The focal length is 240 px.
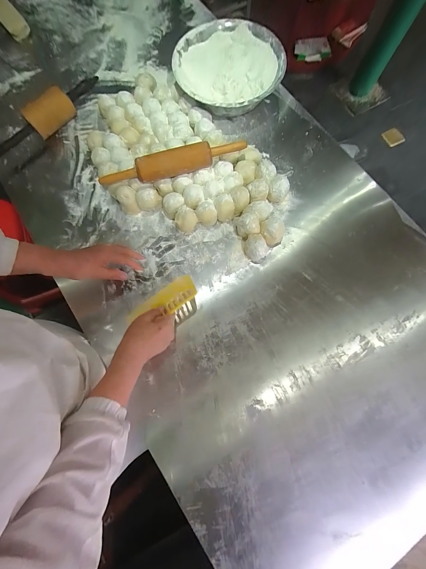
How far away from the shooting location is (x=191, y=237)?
575 mm

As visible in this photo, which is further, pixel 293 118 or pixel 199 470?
pixel 293 118

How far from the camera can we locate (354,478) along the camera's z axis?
46.3 cm

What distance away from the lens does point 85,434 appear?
29.0 centimetres

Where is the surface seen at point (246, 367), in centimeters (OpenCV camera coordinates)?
(7.2, 17.9, 50.9)

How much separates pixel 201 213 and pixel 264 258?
180 mm

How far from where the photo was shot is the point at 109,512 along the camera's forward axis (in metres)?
0.66

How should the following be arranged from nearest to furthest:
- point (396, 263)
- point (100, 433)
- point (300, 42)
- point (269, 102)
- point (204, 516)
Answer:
1. point (100, 433)
2. point (204, 516)
3. point (396, 263)
4. point (269, 102)
5. point (300, 42)

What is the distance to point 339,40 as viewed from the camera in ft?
5.21

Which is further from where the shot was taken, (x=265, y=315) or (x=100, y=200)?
(x=100, y=200)

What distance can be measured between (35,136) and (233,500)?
3.195 feet

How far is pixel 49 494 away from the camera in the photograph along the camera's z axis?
9.79 inches

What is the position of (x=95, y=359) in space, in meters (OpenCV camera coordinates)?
(-0.218, 0.140, 0.439)

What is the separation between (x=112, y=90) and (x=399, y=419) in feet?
3.54

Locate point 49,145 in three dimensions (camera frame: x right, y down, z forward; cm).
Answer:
(-43.6, -37.0, 63.1)

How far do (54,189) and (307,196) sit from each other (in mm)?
660

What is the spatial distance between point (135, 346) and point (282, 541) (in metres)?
0.46

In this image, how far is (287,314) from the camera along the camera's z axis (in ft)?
1.76

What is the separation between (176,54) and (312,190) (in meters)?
0.51

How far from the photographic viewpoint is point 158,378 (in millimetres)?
504

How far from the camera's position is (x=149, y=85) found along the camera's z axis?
672 millimetres

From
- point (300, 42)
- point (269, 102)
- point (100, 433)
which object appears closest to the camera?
point (100, 433)
